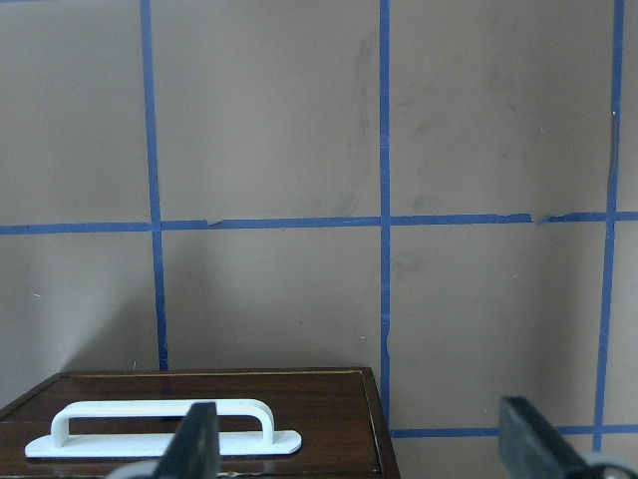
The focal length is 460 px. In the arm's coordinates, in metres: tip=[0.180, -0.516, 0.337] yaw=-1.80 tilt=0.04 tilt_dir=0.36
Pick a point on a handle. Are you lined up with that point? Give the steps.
Handle: pixel (162, 408)
Where the gripper would land: (339, 273)
Offset right in the image ≈ -0.134 m
Offset up in the image ≈ -0.076 m
Image right, in the arm's axes = (cos(yaw), sin(yaw)) = (cos(-1.80), sin(-1.80)) = (-0.227, -0.974)
Image up, in the arm's axes = (-sin(yaw), cos(yaw)) = (0.974, -0.227)
Move = offset right · image right + offset up · image up = -0.134 · (-0.227, -0.974) + (-0.076) · (0.974, -0.227) = (-0.044, 0.148) m
Goal = tip + move = (0.180, -0.516) + (-0.044, 0.148) = (0.136, -0.368) m
Distance to move = √((-0.044)² + 0.148²) = 0.154 m
Lined up (within 0.02 m)? 0.154 ≥ 0.02, so no
